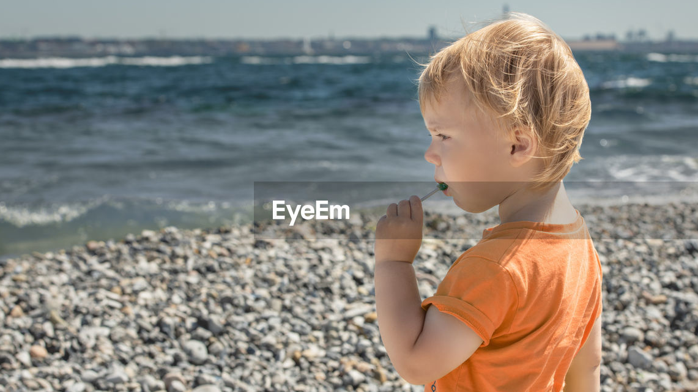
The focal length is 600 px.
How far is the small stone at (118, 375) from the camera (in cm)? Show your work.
Endpoints: (104, 377), (128, 377)
Actual size: about 12.5 cm
Size in pixels = 128 - 104 = 24 px
Distance from the camera = focal length * actual size / size in pixels = 600 * 12.5 / 24 = 312.5 cm
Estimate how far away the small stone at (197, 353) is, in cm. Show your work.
Endpoints: (183, 349), (207, 349)
Actual size: about 13.5 cm
Size in pixels = 207 - 183 = 24 px
Distance from the camera = focal length * actual size / size in pixels = 600 * 13.5 / 24 = 337.5 cm
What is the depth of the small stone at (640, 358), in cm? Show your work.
Endpoints: (627, 350), (652, 363)
Actual size: about 16.4 cm
Size in pixels = sqrt((652 - 627)^2 + (363 - 350)^2) = 28 px
Distance from the camera = focal length * actual size / size in pixels = 600 * 16.4 / 28 = 351.4 cm
